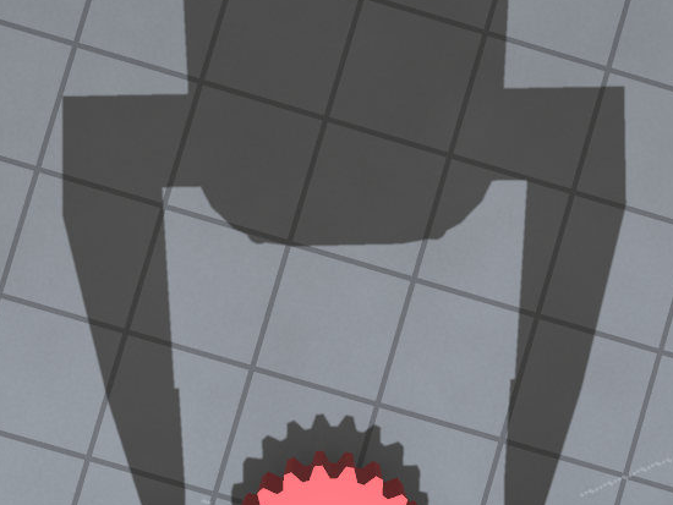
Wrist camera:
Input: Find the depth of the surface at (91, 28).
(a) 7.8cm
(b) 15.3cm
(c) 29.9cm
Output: b
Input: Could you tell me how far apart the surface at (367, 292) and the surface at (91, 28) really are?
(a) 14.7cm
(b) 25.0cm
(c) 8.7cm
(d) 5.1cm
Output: c
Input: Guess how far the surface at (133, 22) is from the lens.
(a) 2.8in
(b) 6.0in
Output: b
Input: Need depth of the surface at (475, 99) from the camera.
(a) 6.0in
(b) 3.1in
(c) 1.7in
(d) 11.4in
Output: a
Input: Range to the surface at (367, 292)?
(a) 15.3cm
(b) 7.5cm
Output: a
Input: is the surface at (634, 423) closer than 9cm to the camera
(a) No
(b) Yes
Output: a
